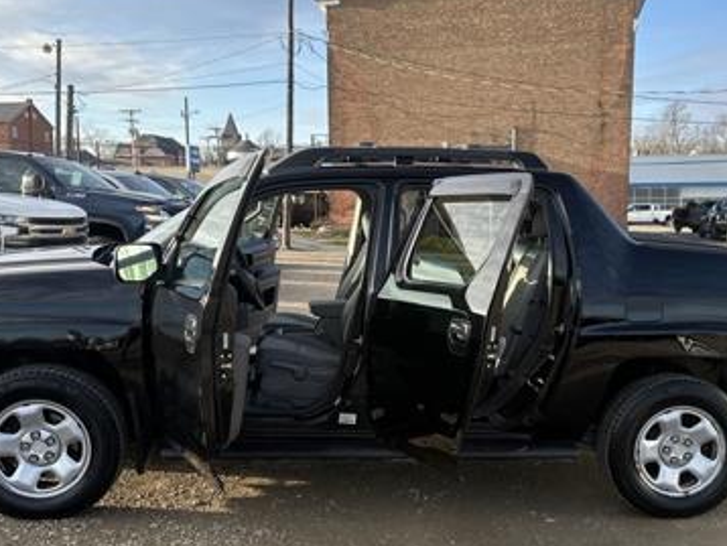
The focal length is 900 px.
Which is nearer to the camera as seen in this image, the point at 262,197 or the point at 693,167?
the point at 262,197

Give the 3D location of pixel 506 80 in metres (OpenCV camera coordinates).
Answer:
(4.98, -6.65, 31.57)

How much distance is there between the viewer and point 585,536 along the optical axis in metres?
4.20

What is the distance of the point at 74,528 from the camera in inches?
168

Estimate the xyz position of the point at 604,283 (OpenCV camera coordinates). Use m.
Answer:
(1.17, 0.05, 4.33)

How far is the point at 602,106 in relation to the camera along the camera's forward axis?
3088 centimetres

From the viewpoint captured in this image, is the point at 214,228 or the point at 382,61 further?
the point at 382,61

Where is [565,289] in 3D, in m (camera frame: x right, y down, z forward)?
(0.99, 0.08, 4.37)

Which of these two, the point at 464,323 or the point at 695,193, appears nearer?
the point at 464,323

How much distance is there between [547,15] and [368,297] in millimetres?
28769

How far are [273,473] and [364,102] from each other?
28.2 meters

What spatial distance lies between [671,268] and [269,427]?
2.12m

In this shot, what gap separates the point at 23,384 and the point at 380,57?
29014 mm

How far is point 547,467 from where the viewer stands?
519 centimetres

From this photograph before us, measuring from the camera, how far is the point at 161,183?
25.0m

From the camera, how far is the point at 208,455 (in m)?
4.02

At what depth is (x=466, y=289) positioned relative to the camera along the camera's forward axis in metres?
4.09

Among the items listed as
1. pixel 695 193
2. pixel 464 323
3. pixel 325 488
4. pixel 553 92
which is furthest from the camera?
pixel 695 193

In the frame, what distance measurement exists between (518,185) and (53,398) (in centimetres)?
234

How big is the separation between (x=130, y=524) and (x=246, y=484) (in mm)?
717

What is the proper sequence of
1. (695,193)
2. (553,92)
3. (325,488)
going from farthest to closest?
(695,193) → (553,92) → (325,488)

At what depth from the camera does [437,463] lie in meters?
4.18

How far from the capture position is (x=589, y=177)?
31213mm
